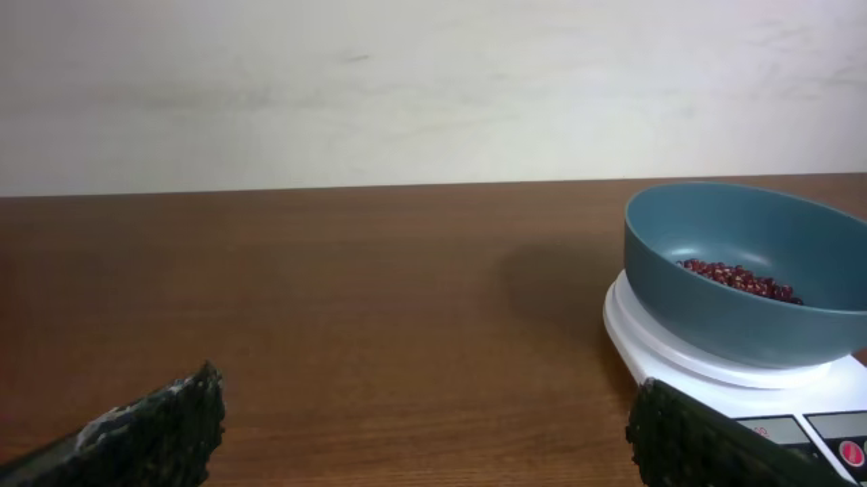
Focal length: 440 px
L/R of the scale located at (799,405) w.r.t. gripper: right
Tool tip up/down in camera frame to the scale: down
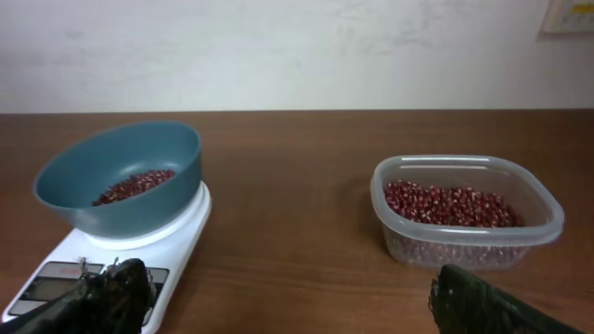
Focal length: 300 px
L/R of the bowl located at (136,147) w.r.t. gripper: left
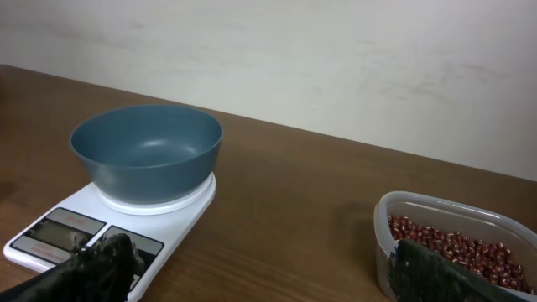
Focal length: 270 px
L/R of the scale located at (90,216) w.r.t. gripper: left
